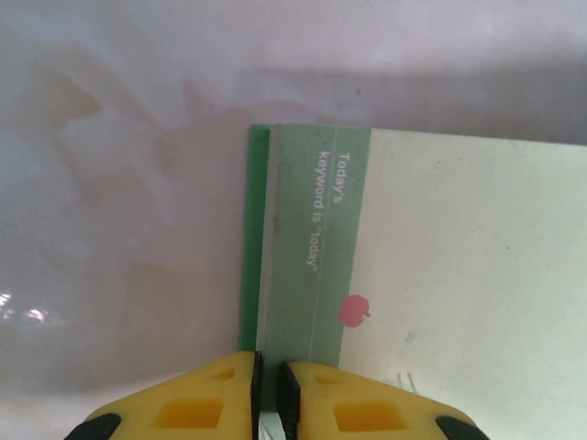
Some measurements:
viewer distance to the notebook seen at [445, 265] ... 8.7 centimetres
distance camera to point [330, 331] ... 8.3 centimetres
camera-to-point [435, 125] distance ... 9.3 centimetres
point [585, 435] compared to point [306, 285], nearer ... point [306, 285]
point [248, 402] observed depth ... 6.7 centimetres
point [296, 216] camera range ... 7.6 centimetres
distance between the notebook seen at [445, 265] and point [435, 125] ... 3.2 centimetres
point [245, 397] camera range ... 6.9 centimetres
